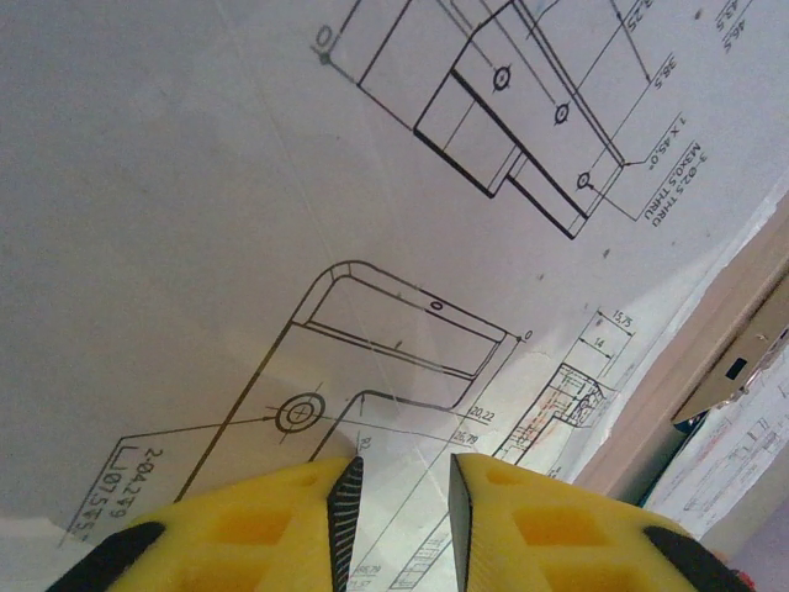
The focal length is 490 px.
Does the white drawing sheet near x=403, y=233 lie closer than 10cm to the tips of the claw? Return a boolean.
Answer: true
